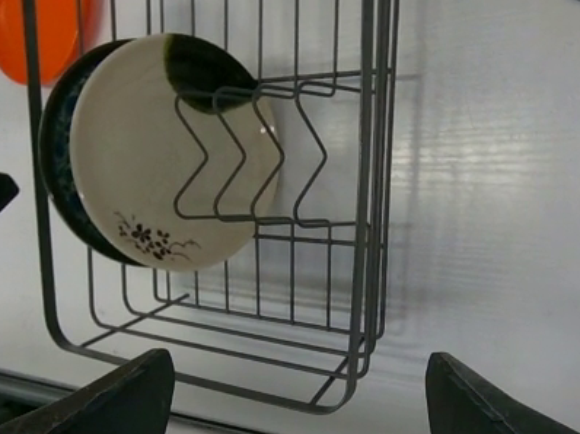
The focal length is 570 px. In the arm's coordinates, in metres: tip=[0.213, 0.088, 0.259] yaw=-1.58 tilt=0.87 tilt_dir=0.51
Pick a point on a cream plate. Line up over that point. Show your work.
Cream plate: pixel (162, 169)
Going straight down, the gripper lands at: (511, 270)
Gap right in the image ≈ -0.195 m
Gap up in the image ≈ 0.063 m
Image right, in the arm's axes = (cos(yaw), sin(yaw)) = (cos(-1.58), sin(-1.58)) = (-0.009, -1.000)
Image up, in the arm's axes = (-sin(yaw), cos(yaw)) = (1.000, -0.009)
Move = gap right · image right + gap up · image up = -0.195 · (-0.009, -1.000) + 0.063 · (1.000, -0.009) = (0.065, 0.194) m
Target = tip + move = (0.213, 0.088) + (0.065, 0.194) = (0.278, 0.282) m
Length of the move = √(0.065² + 0.194²) = 0.205 m
Lined up before the move (within 0.02 m)? 0.205 ≥ 0.02, so no
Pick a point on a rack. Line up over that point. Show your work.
Rack: pixel (279, 326)
Going straight down, the gripper lands at: (511, 270)
Gap right in the image ≈ -0.173 m
Gap up in the image ≈ -0.054 m
Image right, in the arm's axes = (cos(yaw), sin(yaw)) = (cos(-1.58), sin(-1.58)) = (-0.009, -1.000)
Image up, in the arm's axes = (-sin(yaw), cos(yaw)) = (1.000, -0.009)
Move = gap right · image right + gap up · image up = -0.173 · (-0.009, -1.000) + (-0.054) · (1.000, -0.009) = (-0.052, 0.173) m
Target = tip + move = (0.213, 0.088) + (-0.052, 0.173) = (0.161, 0.261) m
Length of the move = √((-0.052)² + 0.173²) = 0.181 m
Lined up before the move (within 0.02 m)? 0.181 ≥ 0.02, so no
